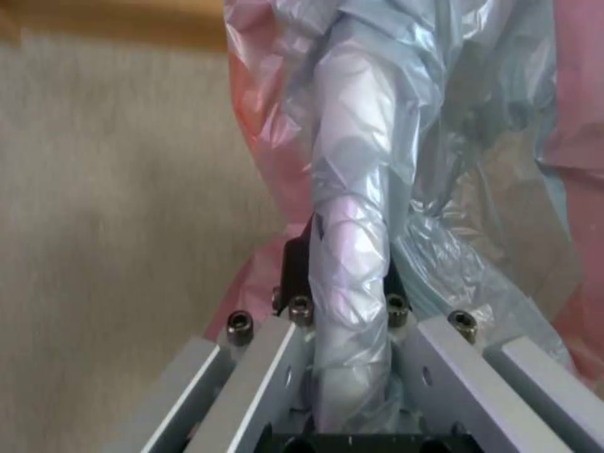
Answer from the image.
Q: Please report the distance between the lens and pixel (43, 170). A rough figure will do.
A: approximately 32cm
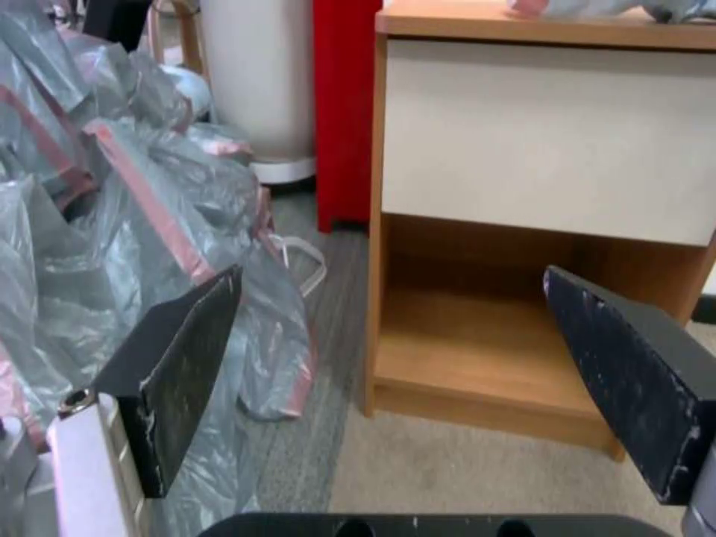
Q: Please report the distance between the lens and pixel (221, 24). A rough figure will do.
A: approximately 92cm
